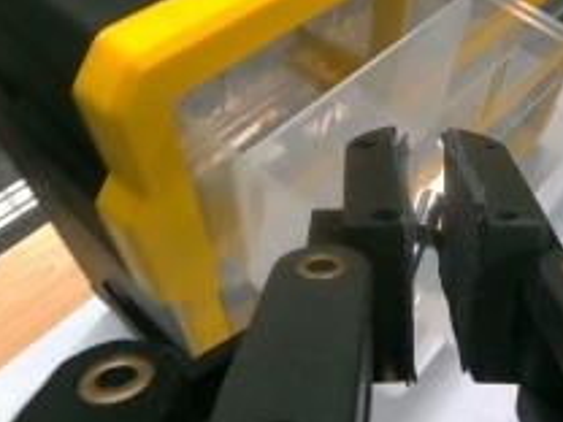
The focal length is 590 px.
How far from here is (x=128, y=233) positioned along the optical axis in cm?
18.7

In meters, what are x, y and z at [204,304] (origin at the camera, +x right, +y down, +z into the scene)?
(-0.030, 0.038, 0.247)

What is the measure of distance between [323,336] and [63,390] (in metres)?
0.028

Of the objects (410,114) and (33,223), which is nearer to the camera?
(410,114)

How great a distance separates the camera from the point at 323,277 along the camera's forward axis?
78 millimetres

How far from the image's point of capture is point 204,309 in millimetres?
249

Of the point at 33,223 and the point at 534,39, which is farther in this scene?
the point at 33,223

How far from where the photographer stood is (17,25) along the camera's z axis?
174 mm

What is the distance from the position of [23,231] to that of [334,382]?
4.661ft

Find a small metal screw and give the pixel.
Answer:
[431,212]

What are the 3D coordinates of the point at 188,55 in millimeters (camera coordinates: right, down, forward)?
(-23, -39, 157)

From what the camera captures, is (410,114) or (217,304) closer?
(410,114)

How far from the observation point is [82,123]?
17.3 centimetres

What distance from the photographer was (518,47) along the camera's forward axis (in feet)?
0.677

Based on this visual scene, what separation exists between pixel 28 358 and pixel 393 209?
1.387ft

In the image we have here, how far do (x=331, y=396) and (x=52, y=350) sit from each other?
1.430ft

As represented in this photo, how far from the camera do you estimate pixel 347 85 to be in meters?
0.181

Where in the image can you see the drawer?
[464,87]

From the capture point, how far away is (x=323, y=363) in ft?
0.205
